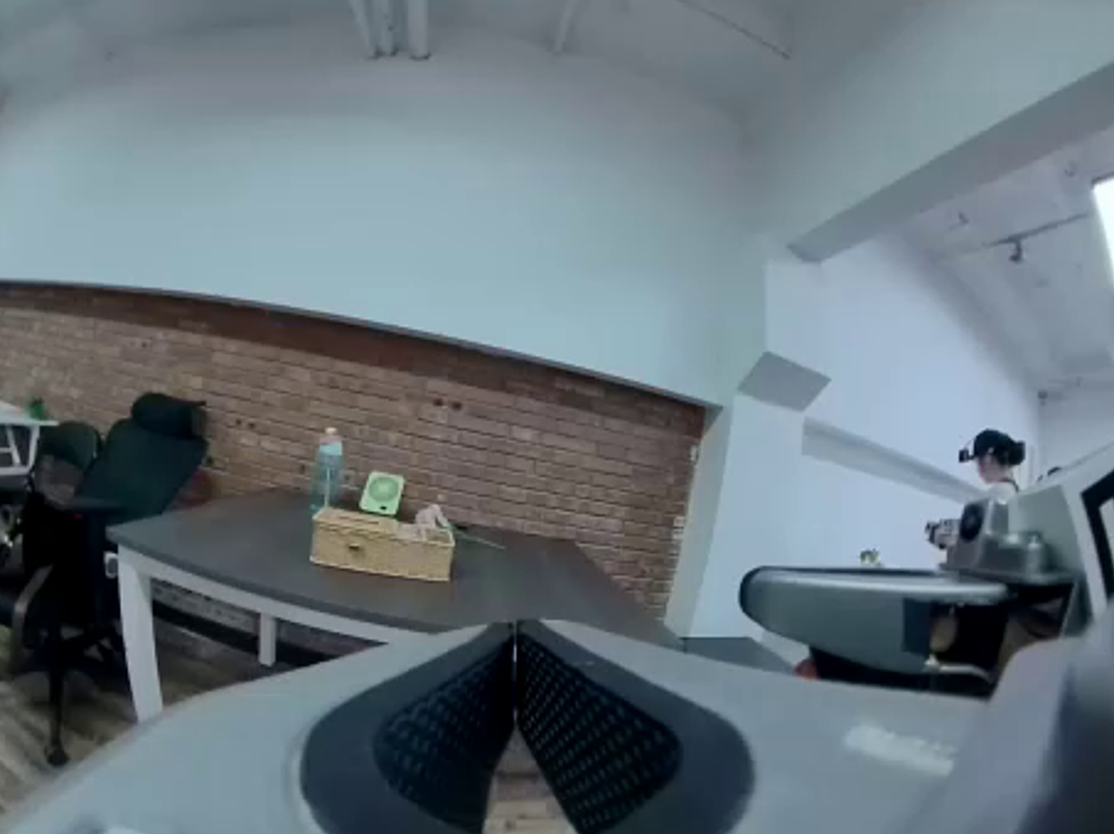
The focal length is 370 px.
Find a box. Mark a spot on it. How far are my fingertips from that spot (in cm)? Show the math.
Where the fingertips would meet: at (547, 610), depth ≈ 11.0 cm
Box: at (347, 540), depth ≈ 73.3 cm
Forward = object depth − fingertip depth = 73.3 − 11.0 = 62.3 cm
Right of the fingertips ≈ -37.7 cm
Down from the fingertips ≈ 16.0 cm
Distance = √(forward² + right² + down²) = √(62.3² + (-37.7)² + 16.0²) = 74.6 cm
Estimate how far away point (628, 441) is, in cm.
152.7
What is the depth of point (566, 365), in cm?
136.4
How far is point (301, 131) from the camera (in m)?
1.195
